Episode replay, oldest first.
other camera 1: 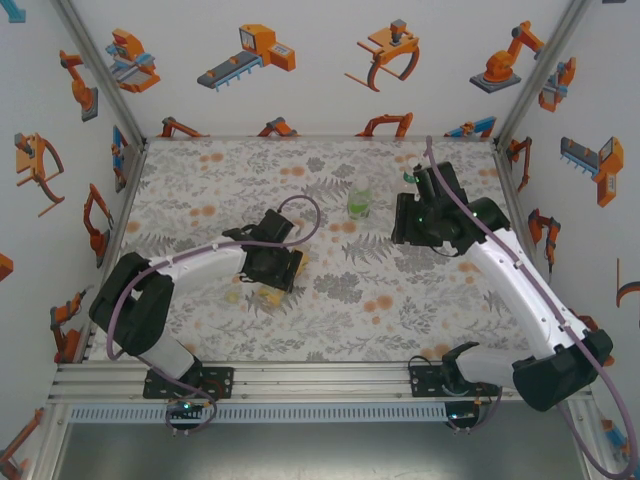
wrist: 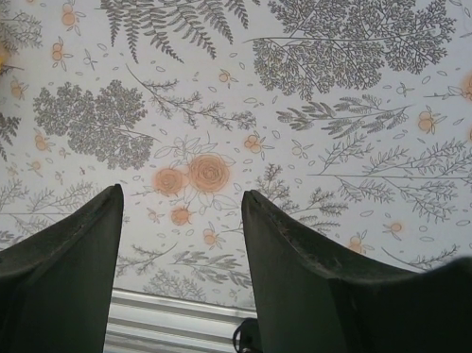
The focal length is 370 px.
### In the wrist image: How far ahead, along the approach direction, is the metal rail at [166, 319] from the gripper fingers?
0.041m

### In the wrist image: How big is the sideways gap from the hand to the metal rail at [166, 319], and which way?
left 0.022m

